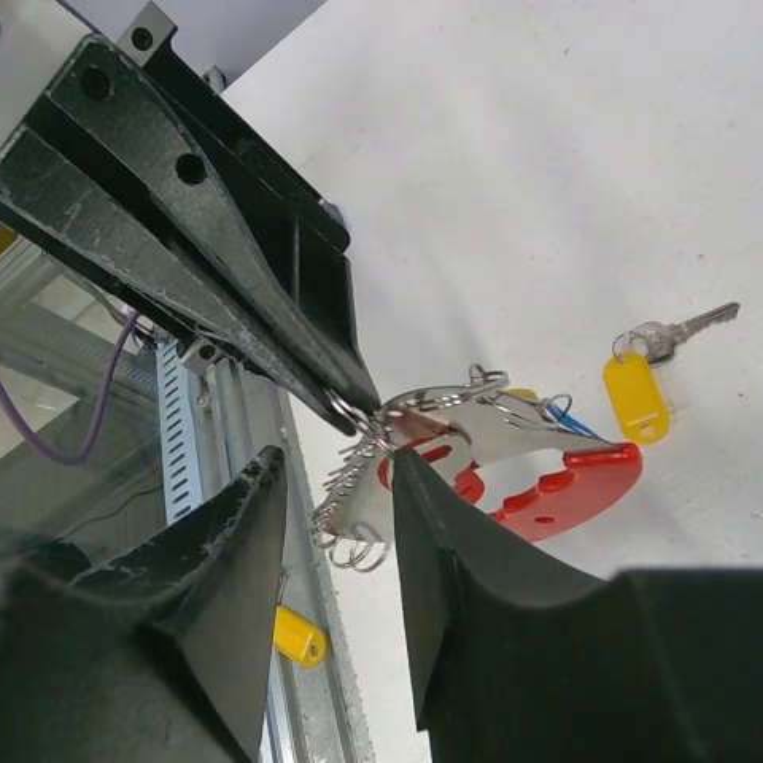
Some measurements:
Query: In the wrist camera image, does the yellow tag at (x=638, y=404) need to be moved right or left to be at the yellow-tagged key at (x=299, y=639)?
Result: left
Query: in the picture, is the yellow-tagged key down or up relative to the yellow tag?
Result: down
